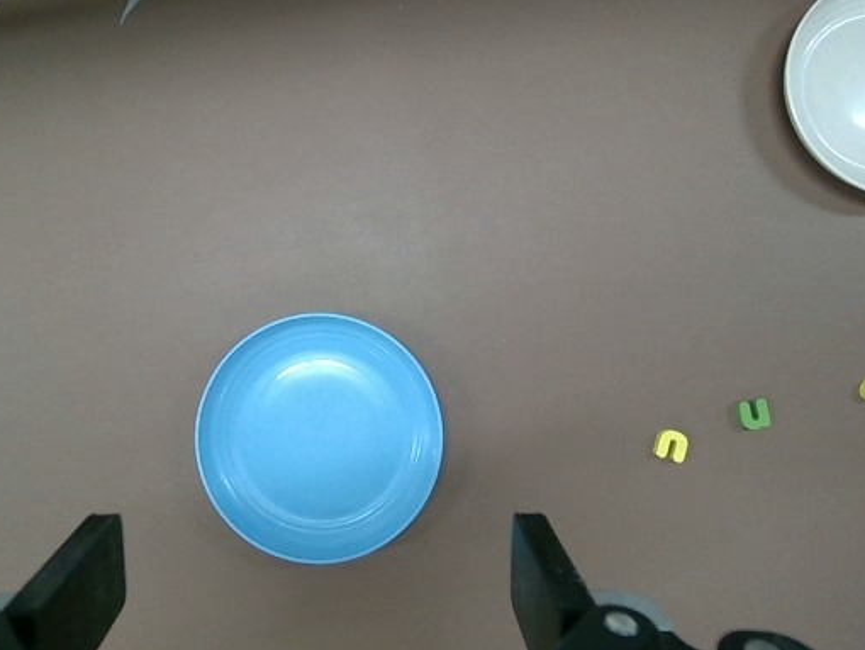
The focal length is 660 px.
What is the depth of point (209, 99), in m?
0.570
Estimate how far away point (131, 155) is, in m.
0.566
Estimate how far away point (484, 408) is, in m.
0.547
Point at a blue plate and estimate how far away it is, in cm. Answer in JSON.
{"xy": [319, 423], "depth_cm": 54.1}
